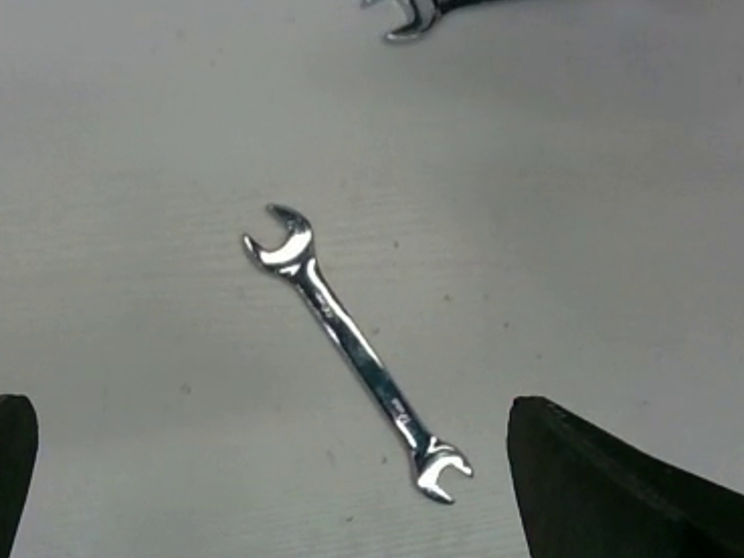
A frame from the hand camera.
If a laser pointer's dot moved from the smaller wrench seen at (x=427, y=1) to the large wrench seen at (x=292, y=263) on a screen displaying this picture, would it travel left or right? Format: JSON
=> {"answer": "left"}
If the robot grabbed the large wrench seen at (x=292, y=263) when it meant to grab the smaller wrench seen at (x=427, y=1), did it err to the left or right? Format: JSON
=> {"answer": "left"}
